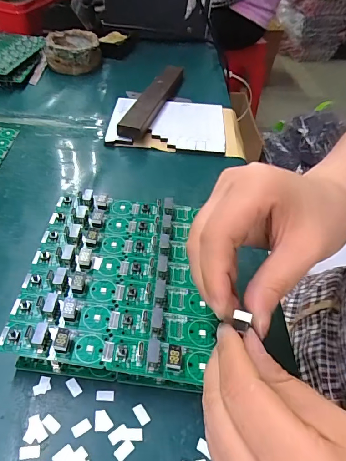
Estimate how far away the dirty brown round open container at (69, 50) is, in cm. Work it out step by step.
Edge pixels: (44, 52), (101, 52)
Actual span: about 9.3 cm
Apparent span = 101 - 44 = 57 px
Focal length: about 350 px
Distance from the camera = focal length * actual span / apparent span = 350 * 9.3 / 57 = 57.1 cm
